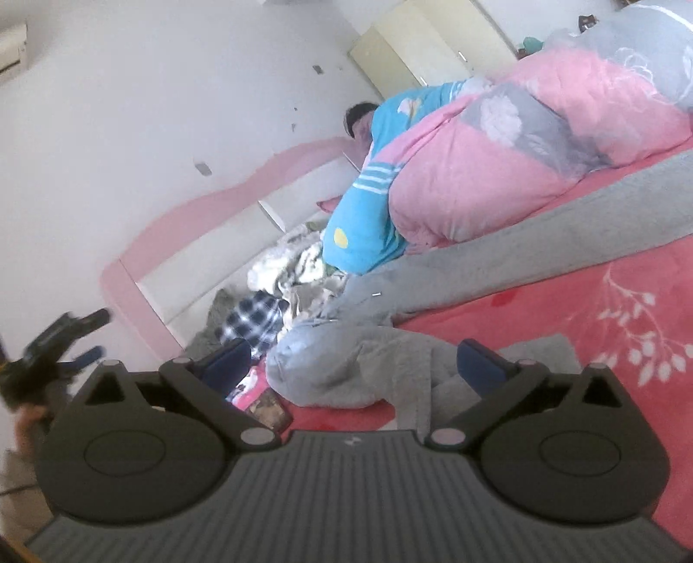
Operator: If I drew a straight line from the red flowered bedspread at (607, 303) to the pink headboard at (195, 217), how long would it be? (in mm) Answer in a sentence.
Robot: I'd say 1347 millimeters.
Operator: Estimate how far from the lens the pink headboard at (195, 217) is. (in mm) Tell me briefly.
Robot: 1214 millimeters or so.
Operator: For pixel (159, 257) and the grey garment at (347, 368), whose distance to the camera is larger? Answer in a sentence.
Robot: Pixel (159, 257) is the farther one.
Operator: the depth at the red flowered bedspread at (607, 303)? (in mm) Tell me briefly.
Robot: 243 millimeters.
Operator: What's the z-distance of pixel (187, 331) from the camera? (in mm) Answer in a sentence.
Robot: It's 1056 millimeters away.
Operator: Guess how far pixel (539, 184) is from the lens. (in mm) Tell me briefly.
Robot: 499 millimeters, roughly.
